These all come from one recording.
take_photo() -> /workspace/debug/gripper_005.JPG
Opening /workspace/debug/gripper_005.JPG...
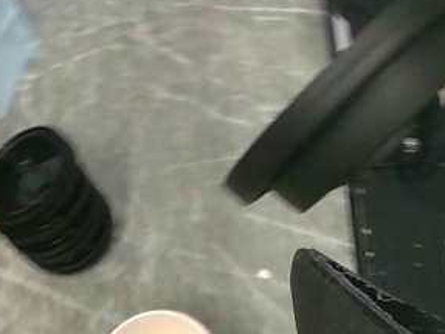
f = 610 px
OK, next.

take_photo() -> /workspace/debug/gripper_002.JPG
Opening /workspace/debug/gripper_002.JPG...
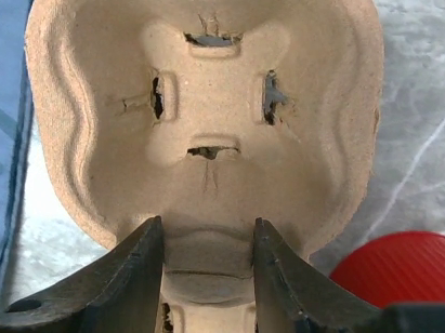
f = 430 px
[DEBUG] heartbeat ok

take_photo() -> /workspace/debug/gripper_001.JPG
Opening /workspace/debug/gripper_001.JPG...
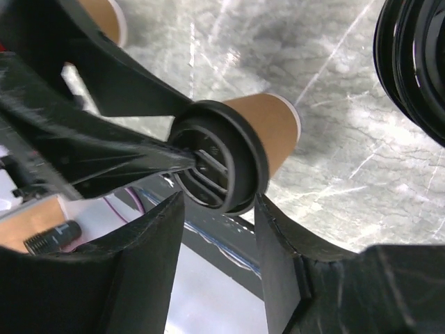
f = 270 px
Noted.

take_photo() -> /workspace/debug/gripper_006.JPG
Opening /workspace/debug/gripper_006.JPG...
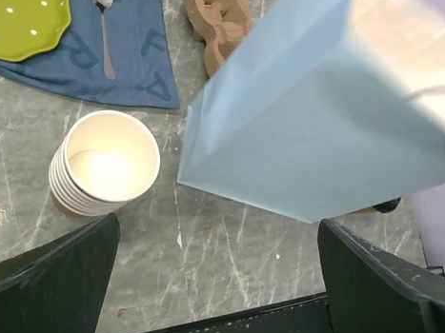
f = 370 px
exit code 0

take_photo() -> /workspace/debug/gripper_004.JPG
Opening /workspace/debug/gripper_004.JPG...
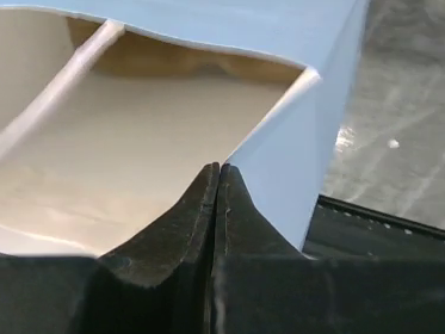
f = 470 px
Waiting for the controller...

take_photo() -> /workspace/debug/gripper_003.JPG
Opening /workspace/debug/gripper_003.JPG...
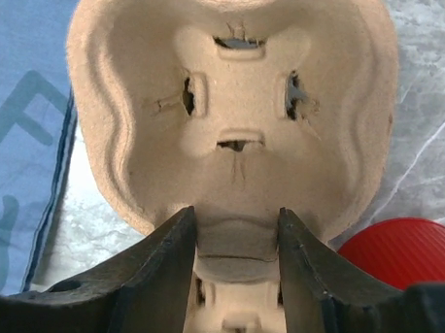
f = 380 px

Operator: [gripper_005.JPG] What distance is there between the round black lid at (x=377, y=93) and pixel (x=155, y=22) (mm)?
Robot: 567mm
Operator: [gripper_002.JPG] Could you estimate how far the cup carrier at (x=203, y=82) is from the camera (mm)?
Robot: 168mm
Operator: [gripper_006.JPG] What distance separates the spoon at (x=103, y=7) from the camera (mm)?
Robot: 577mm
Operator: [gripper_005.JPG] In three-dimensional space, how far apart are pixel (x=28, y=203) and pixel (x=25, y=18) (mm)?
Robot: 325mm
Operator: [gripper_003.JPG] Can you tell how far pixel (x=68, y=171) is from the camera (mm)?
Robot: 238mm
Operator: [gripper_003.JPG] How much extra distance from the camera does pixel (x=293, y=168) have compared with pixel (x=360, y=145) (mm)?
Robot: 29mm
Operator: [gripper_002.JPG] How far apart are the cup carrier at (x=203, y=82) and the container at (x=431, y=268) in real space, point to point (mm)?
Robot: 140mm
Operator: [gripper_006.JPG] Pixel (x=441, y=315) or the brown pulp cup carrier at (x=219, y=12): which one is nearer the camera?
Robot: pixel (x=441, y=315)
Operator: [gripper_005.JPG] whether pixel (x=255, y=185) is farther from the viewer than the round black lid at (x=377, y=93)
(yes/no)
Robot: yes
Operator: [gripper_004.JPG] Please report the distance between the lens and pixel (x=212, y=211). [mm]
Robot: 106mm
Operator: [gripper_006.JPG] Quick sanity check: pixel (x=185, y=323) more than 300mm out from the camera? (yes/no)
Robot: yes
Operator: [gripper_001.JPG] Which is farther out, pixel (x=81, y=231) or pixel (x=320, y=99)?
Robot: pixel (x=81, y=231)
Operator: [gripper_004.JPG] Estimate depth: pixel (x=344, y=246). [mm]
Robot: 509mm
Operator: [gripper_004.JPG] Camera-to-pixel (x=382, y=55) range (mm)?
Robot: 444mm
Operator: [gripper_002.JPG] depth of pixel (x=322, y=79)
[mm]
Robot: 135mm
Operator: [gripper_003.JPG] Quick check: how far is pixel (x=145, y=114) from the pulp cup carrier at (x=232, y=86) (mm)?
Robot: 40mm
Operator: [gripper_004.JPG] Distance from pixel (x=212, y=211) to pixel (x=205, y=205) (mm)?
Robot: 3mm
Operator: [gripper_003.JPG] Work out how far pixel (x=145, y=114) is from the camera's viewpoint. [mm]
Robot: 144mm
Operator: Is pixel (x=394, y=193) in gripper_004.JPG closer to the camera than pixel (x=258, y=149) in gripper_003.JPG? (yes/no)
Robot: no
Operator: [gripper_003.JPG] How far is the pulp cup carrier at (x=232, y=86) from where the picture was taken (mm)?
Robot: 161mm
